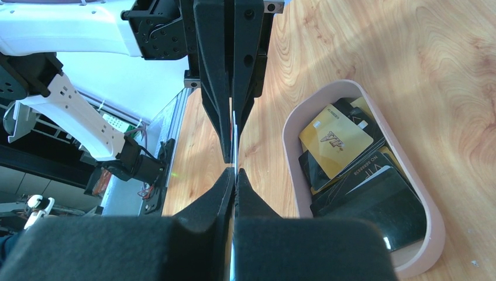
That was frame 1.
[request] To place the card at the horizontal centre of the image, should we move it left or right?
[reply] Left
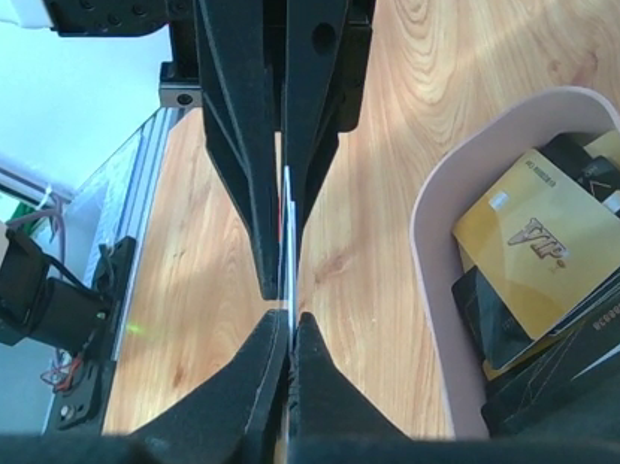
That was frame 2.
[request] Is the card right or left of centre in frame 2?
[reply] Right
